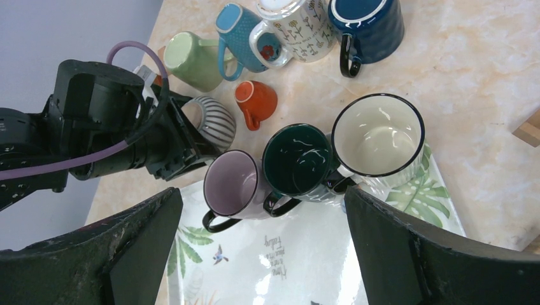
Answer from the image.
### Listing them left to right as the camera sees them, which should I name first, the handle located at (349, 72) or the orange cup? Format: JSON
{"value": "the orange cup"}

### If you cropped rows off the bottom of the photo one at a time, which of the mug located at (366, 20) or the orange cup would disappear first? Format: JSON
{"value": "the orange cup"}

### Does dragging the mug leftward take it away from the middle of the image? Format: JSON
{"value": "no"}

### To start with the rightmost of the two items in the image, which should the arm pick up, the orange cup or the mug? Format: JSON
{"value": "the mug"}

